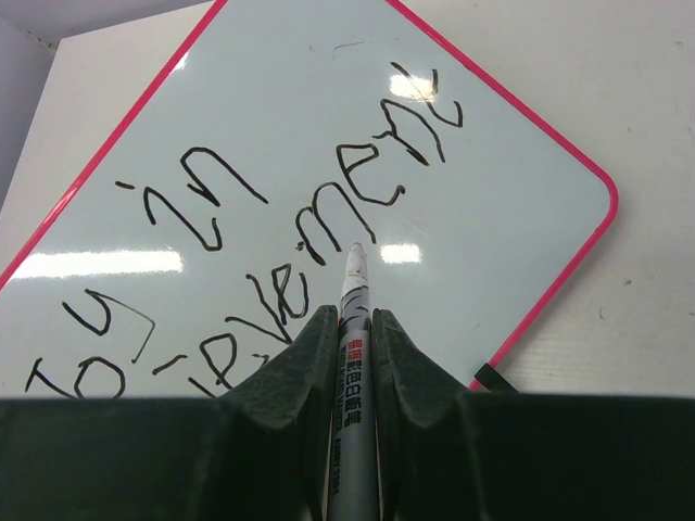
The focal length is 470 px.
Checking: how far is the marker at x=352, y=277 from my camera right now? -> The marker at x=352, y=277 sits about 163 mm away.
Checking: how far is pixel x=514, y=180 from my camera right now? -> Pixel x=514, y=180 sits about 313 mm away.
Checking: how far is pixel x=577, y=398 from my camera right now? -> Pixel x=577, y=398 sits about 33 mm away.
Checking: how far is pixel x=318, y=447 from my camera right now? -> Pixel x=318, y=447 sits about 73 mm away.
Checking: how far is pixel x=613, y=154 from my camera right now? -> Pixel x=613, y=154 sits about 353 mm away.
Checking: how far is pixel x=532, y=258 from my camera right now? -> Pixel x=532, y=258 sits about 315 mm away.
